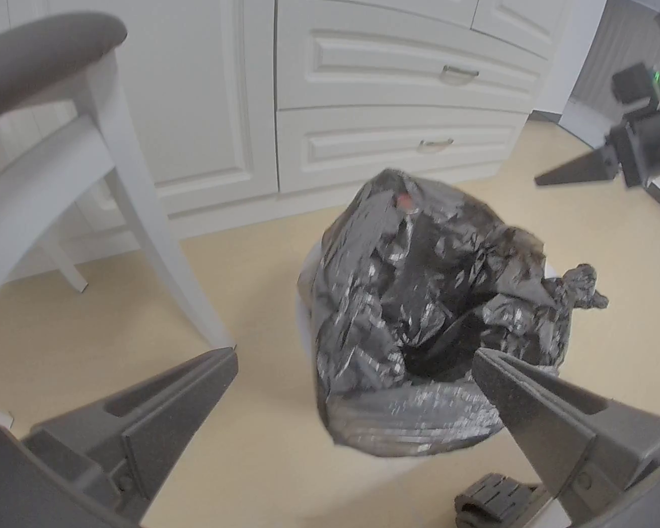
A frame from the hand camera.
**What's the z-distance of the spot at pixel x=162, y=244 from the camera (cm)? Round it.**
around 20 centimeters

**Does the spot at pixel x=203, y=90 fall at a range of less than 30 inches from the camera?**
yes

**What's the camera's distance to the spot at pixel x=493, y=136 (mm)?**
around 634 millimeters

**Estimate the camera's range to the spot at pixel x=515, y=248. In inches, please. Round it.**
around 9 inches

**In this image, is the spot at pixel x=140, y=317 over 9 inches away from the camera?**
yes

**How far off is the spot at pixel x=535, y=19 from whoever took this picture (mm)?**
around 346 millimeters

